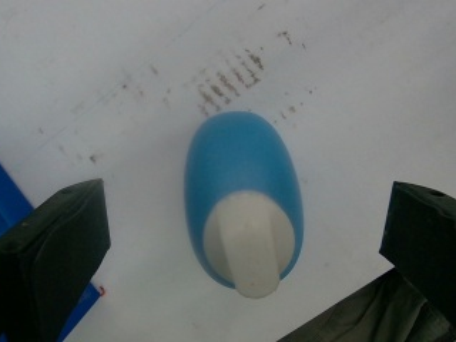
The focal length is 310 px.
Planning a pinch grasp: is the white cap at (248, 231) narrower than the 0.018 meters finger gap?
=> no
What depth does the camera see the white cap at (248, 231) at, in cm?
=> 10.5
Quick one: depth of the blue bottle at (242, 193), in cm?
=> 11.7
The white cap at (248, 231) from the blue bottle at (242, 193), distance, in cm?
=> 1.8
